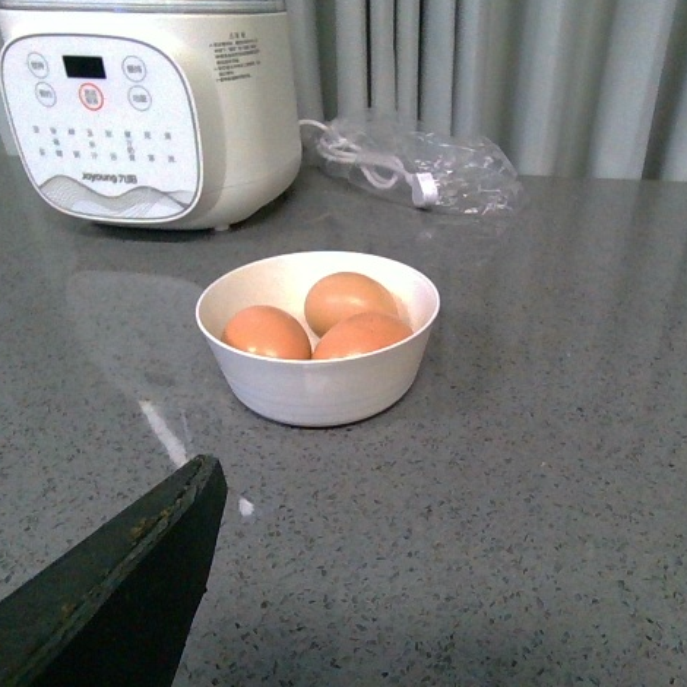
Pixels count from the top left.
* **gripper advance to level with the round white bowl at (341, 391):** 0.133 m
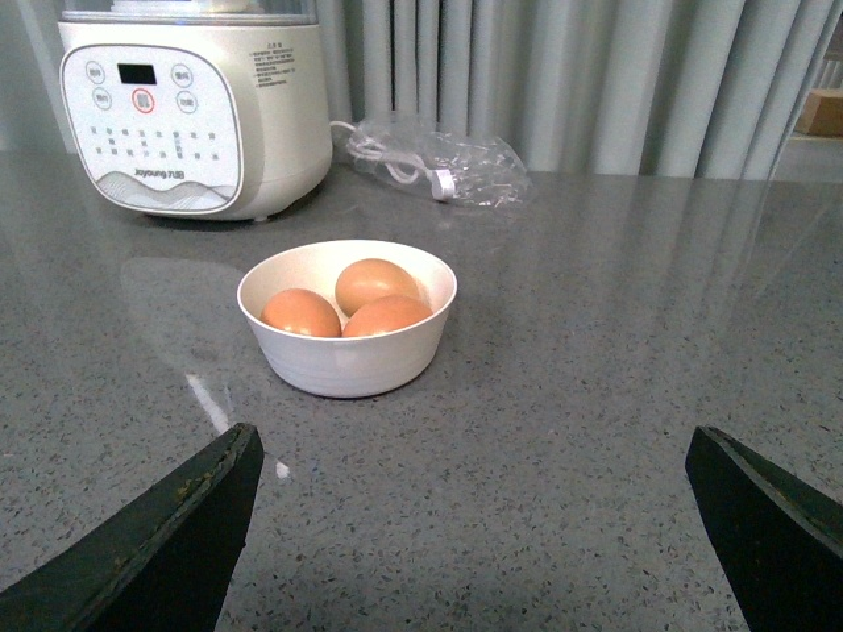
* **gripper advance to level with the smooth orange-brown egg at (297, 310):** 0.160 m
